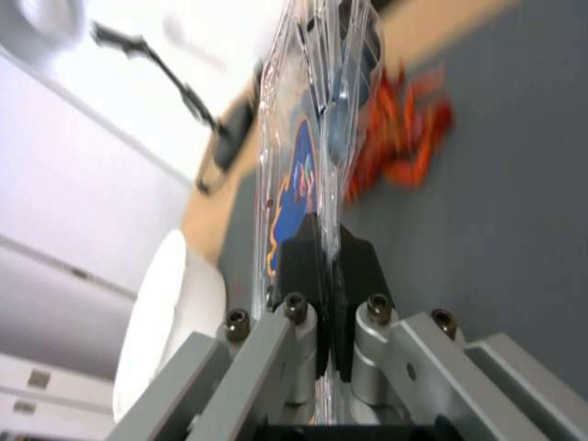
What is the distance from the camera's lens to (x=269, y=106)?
0.538 feet

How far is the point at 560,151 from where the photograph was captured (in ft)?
0.673

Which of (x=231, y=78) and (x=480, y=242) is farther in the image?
(x=231, y=78)

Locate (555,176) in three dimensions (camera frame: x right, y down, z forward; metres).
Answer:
(0.179, -0.025, 0.203)

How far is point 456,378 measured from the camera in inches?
2.53

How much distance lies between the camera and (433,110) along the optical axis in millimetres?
272

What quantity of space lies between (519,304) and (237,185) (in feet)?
1.717

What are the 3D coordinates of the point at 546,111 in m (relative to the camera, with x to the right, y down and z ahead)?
(0.189, -0.064, 0.220)

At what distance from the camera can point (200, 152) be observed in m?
1.101

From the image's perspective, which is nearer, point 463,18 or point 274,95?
point 274,95

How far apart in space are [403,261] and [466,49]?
17.8cm

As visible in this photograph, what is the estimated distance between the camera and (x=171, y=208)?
1285 mm

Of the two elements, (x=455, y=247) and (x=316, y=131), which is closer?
(x=316, y=131)

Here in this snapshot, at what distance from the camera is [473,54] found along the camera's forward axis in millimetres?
289

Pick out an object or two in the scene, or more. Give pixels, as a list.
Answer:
- takeout container lid [293,154]

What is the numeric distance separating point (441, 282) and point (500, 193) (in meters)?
0.067

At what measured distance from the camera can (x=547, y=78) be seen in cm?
22.8

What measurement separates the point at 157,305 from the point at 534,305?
0.558 m
